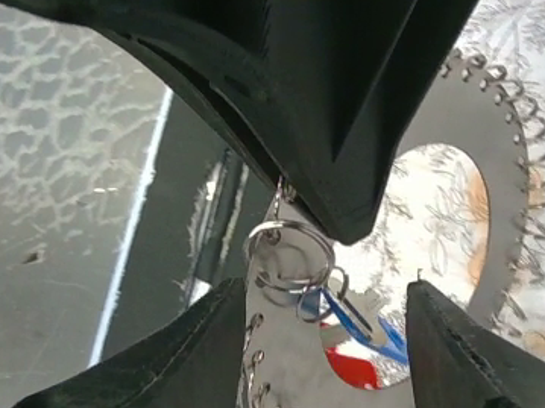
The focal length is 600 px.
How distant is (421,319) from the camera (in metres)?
0.121

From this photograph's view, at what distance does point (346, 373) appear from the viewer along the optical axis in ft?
0.575

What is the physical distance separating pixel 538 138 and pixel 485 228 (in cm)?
5.6

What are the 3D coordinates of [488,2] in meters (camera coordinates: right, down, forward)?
(0.128, -0.119, 0.343)

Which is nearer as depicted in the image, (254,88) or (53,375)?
(254,88)

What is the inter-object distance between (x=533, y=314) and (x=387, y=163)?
0.562ft

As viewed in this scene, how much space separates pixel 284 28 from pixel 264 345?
0.086 m

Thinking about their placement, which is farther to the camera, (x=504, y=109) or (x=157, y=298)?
(x=157, y=298)

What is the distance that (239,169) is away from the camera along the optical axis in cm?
39.4

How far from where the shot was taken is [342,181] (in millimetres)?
146

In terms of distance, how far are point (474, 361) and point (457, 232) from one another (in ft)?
0.765

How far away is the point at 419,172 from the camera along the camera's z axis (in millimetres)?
332

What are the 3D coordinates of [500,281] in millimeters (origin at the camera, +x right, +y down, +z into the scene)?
(94, 32, 237)

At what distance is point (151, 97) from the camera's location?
0.451 metres

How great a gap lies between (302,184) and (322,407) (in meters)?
0.074

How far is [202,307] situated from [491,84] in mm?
123

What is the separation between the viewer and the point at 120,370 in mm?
89

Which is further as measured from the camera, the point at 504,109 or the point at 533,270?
the point at 533,270

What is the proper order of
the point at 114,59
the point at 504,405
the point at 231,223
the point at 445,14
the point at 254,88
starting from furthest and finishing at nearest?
1. the point at 114,59
2. the point at 231,223
3. the point at 445,14
4. the point at 254,88
5. the point at 504,405

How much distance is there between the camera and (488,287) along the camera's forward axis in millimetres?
238

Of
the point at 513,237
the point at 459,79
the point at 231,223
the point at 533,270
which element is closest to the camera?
the point at 459,79

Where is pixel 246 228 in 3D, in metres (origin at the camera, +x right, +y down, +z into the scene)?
(-0.015, 0.016, 0.378)

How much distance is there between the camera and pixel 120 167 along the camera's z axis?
445mm
